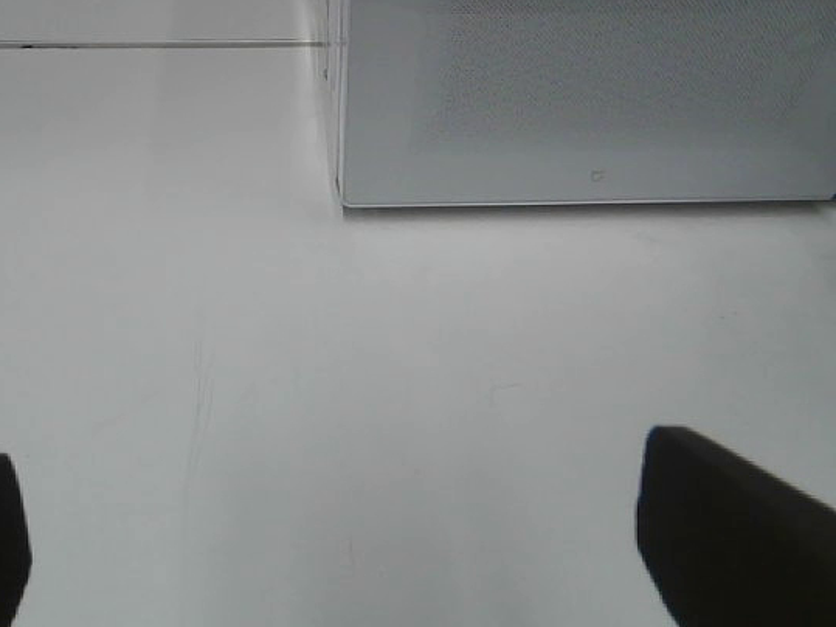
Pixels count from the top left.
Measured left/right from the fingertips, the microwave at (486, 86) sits 3.8 in to the right.
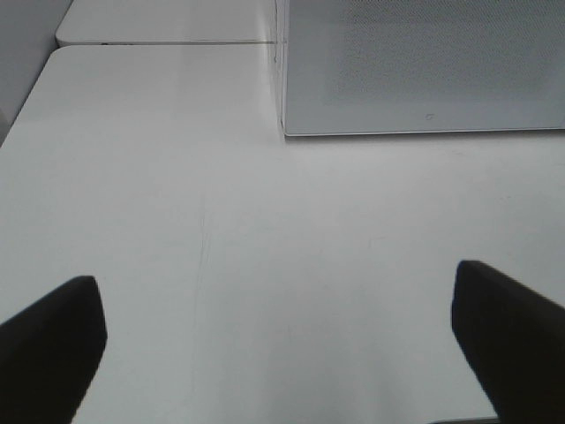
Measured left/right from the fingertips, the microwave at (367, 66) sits 4.1 in to the right.
